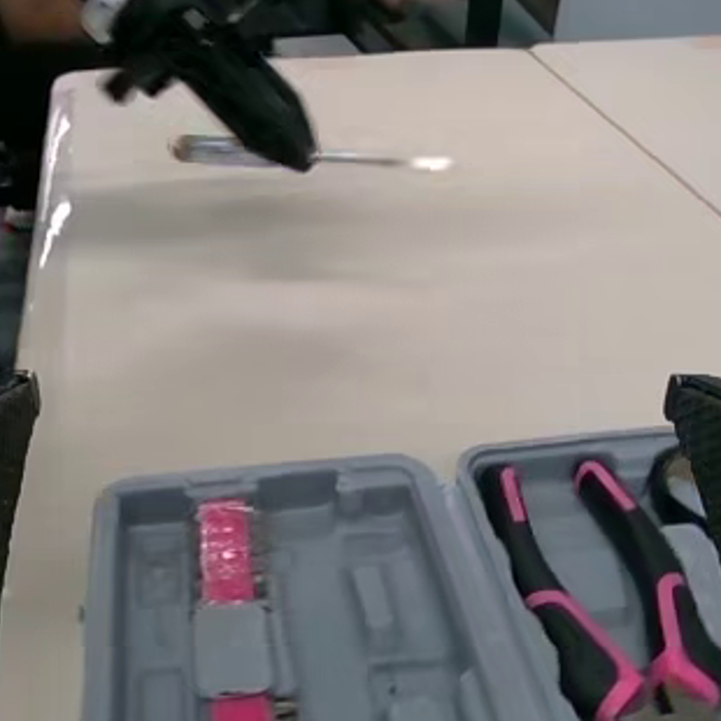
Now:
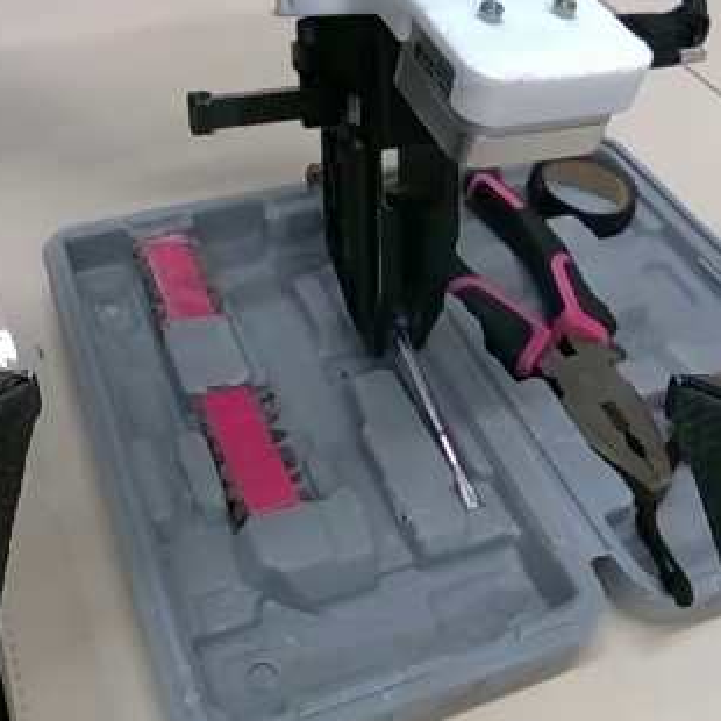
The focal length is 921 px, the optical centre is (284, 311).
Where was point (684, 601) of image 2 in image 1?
out of view
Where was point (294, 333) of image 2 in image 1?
[339, 633]
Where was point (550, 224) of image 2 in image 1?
[666, 533]
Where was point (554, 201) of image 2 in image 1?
[675, 504]
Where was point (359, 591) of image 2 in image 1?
out of view
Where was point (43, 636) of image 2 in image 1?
out of view
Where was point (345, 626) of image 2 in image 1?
out of view
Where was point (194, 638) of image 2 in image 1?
out of view
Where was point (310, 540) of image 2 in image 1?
out of view
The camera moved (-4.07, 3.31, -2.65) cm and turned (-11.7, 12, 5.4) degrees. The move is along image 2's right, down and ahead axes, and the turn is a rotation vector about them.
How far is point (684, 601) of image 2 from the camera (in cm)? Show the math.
Same point in image 1: out of view, so can't triangulate
Depth by eye ≈ 24.4 cm
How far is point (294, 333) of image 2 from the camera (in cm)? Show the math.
Same point in image 1: (339, 633)
Lens distortion: small
Without the rotation = (339, 633) rotated by (11.7, -12, -5.4) degrees = (167, 437)
Disparity in x = 167 - 294 = -127 px
Pixels from centre = 167 - 284 = -117 px
Depth = (focal length × move right - pixels from centre × move ahead) / disparity = (921 × (-4.07) - (-117) × (-2.65)) / (-127) = (-3748.47 - 310.05) / (-127) = -4058.52 / (-127) = 32.0 cm
